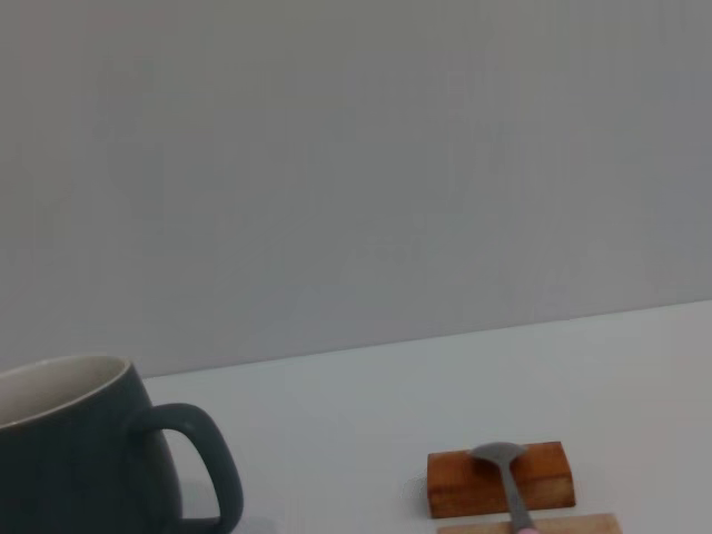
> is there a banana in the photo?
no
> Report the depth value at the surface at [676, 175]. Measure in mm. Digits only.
474
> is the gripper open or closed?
can't tell, no gripper is visible
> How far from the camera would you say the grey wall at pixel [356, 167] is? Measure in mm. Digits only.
481
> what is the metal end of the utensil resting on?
a brown wooden block
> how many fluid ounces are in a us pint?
there are 16 fluid ounces in a us pint.
